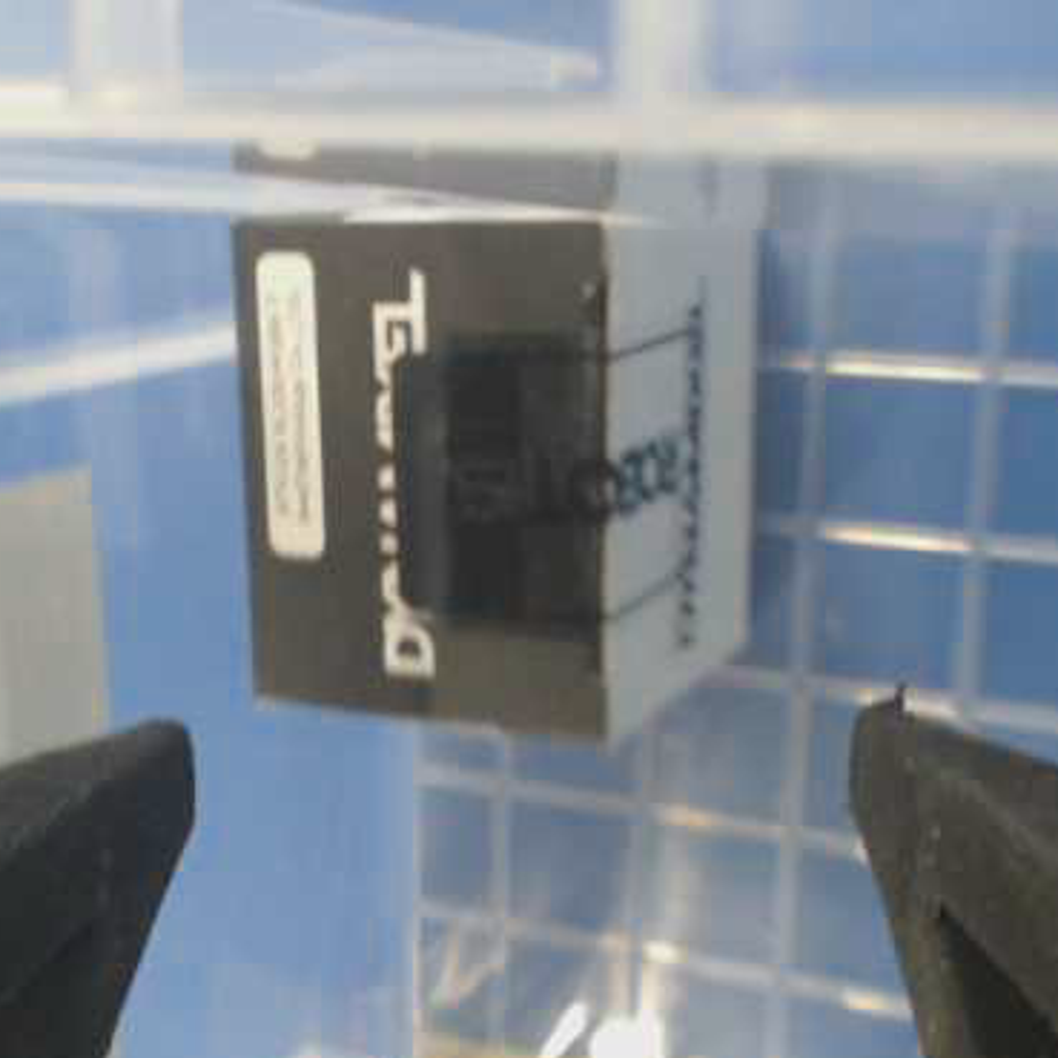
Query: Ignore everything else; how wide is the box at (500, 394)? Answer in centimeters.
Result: 6.5 centimeters.
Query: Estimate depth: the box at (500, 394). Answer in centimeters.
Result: 20.6 centimeters.
